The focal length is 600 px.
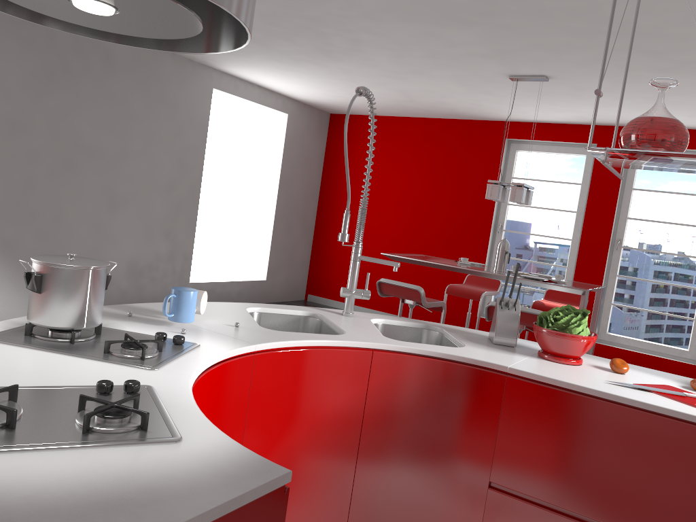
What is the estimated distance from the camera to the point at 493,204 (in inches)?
277

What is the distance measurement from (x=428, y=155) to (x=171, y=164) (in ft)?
10.3

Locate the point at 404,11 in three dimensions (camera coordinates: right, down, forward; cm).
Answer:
(36, -157, 378)

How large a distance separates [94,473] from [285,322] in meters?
1.59

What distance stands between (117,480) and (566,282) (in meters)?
4.44

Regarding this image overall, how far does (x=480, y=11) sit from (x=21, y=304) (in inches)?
166

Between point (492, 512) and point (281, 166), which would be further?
point (281, 166)

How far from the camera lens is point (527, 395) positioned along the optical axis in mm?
1959

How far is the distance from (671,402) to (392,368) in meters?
0.87

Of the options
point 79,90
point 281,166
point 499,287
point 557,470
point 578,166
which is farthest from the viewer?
point 281,166

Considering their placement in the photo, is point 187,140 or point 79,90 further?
point 187,140

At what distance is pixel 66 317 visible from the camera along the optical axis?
1.50m

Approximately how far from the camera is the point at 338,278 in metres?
8.17

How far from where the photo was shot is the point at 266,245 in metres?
7.67

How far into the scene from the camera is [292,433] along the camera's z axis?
198cm

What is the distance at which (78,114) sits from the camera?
516cm

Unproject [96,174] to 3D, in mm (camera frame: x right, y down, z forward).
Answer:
(-2250, -776, 5401)

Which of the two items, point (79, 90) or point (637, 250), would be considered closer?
point (79, 90)

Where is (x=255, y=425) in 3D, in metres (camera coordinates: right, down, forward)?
(-0.29, 0.51, 1.86)

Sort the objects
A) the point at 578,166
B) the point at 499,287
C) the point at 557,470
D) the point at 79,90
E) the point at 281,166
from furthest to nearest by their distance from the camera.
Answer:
the point at 281,166
the point at 578,166
the point at 499,287
the point at 79,90
the point at 557,470

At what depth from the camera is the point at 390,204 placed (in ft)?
25.4

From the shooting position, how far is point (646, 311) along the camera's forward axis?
6.30m

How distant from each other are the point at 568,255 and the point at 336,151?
3.33 meters
